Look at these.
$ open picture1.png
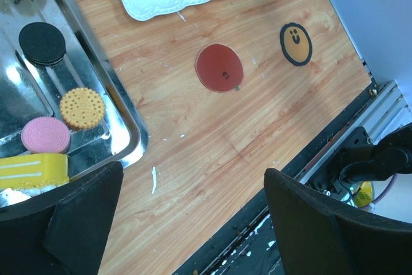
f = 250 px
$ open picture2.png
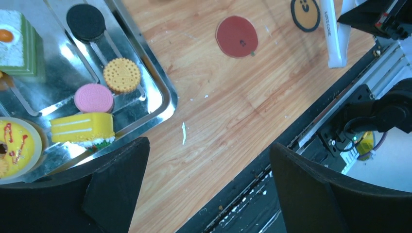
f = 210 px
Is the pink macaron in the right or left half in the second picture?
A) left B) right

A

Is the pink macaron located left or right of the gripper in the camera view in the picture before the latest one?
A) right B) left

B

